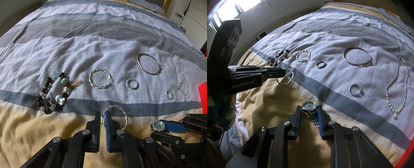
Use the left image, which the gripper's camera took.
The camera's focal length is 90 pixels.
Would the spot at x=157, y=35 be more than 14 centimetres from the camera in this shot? yes
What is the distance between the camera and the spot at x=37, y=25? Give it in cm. approx. 26.8 centimetres
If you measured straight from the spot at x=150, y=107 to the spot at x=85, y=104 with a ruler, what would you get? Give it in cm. approx. 11.3 centimetres
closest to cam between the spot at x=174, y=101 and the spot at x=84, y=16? the spot at x=174, y=101
